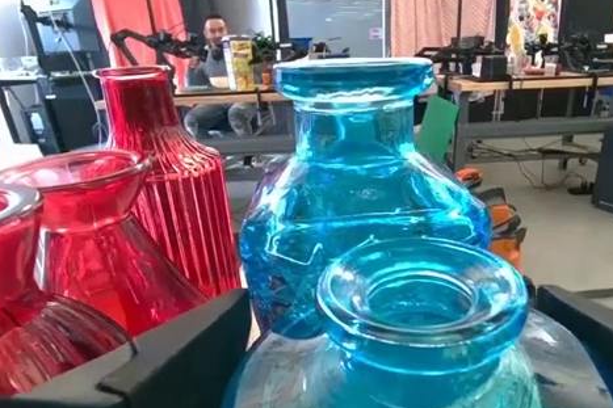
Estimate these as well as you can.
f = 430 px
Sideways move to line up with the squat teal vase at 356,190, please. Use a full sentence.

Taken left-right from the claw, the squat teal vase at 356,190 is located 1.0 cm to the left.

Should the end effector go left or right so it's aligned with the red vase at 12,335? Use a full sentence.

To grasp the red vase at 12,335, the jaws have to slide left.

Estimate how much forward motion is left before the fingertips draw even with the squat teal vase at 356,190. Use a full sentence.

Along the gripper's pointing direction, the squat teal vase at 356,190 lies ahead of the fingertips by 0.9 cm.

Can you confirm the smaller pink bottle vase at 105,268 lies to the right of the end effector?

nope

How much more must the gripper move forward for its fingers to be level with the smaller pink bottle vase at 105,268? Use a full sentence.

The forward distance from the fingertips along the gripper's pointing direction to the smaller pink bottle vase at 105,268 is 2.1 cm.

